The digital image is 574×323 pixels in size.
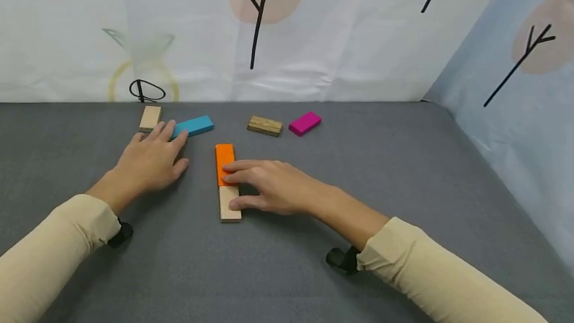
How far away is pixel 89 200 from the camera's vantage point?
340 millimetres

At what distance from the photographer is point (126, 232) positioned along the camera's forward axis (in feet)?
1.39

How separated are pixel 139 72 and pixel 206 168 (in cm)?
22.6

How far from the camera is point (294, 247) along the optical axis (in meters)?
0.50

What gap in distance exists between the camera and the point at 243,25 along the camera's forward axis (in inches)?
20.34

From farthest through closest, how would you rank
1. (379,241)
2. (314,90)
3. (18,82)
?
(314,90) → (18,82) → (379,241)

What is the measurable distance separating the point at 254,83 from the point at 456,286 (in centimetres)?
44.7

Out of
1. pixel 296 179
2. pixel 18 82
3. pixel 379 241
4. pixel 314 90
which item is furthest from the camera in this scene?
pixel 314 90

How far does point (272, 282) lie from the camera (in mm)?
466

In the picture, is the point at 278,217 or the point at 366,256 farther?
the point at 278,217

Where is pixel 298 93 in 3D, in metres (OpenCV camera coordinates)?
(0.022, -0.150, 0.669)

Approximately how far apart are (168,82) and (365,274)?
1.522 ft

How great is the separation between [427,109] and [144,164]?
59.2 centimetres

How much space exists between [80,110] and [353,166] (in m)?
0.51

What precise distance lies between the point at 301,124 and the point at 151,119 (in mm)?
276

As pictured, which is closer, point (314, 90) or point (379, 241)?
point (379, 241)

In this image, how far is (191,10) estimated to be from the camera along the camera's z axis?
0.48 metres

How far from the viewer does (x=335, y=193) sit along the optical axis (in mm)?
440

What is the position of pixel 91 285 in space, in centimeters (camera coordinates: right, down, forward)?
(-24.1, 17.2, 40.3)

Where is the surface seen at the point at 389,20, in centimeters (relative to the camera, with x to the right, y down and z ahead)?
(16.7, -25.8, 57.1)

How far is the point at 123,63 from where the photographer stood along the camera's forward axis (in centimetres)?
53.5

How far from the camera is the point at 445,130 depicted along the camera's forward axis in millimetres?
710

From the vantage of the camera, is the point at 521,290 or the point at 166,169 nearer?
the point at 166,169
